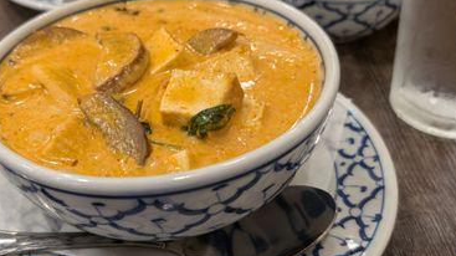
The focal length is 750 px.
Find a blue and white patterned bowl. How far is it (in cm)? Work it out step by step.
Pixel: (165, 190)
Endpoints: (4, 168), (322, 126)
Size in pixels = √((322 - 4)² + (168 - 126)²) = 321 px
Physical size ≈ 13.6 cm
Distance from the camera = focal length × physical size / size in pixels = 750 × 13.6 / 321 = 31.8 cm
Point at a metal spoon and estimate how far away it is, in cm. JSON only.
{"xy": [216, 246], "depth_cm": 35.7}
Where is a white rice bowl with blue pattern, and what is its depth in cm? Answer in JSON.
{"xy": [337, 5], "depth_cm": 51.6}
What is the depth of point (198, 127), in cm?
33.8
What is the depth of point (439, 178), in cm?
41.8
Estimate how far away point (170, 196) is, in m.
0.307
